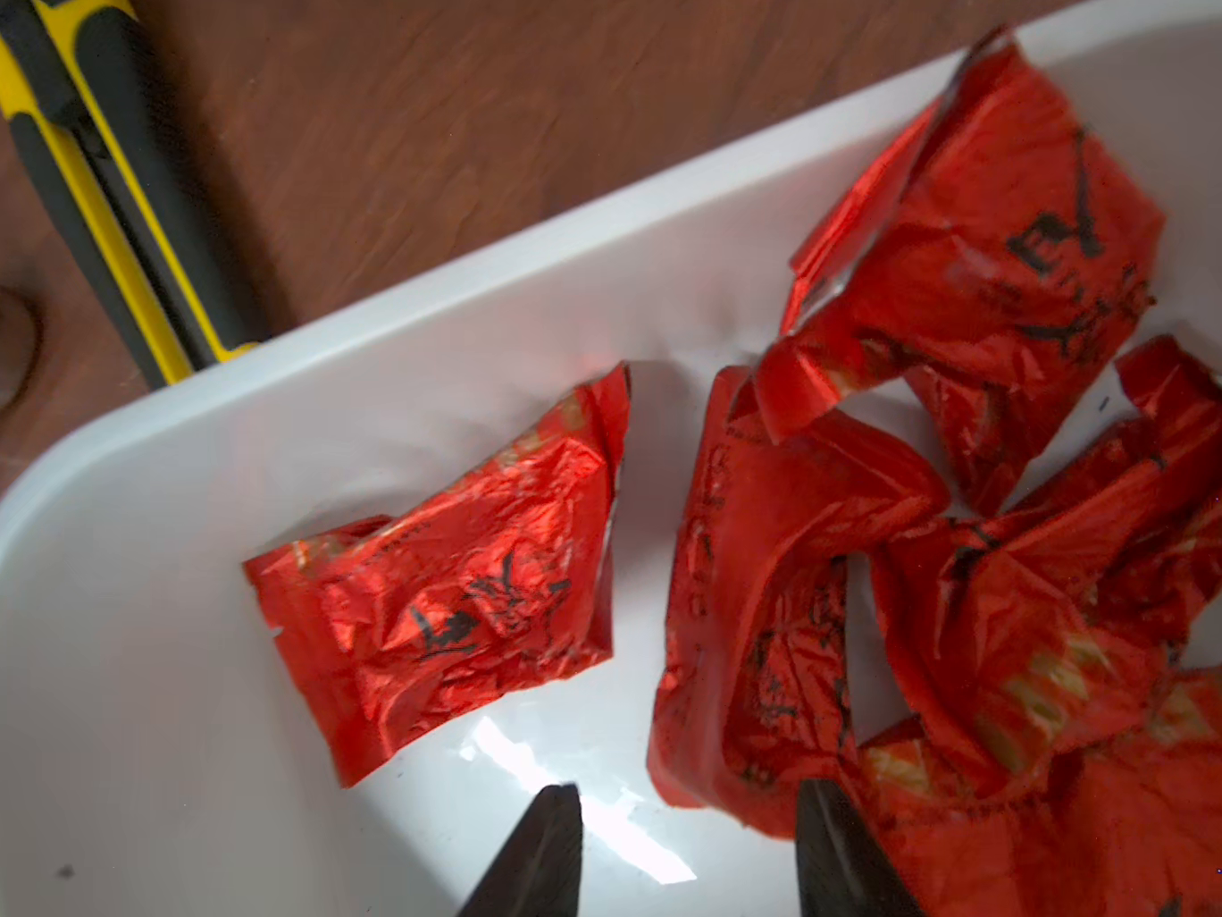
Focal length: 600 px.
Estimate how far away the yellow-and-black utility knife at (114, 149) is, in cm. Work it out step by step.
Physical span ≈ 4.0 cm
Edges: (34, 184), (173, 125)
Span in the image = sqrt((173 - 34)^2 + (184 - 125)^2) = 151 px
Depth = focal length * physical span / span in the image = 600 * 4.0 / 151 = 15.9 cm
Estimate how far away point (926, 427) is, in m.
0.131
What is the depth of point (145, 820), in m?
0.120
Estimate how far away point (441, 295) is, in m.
0.091
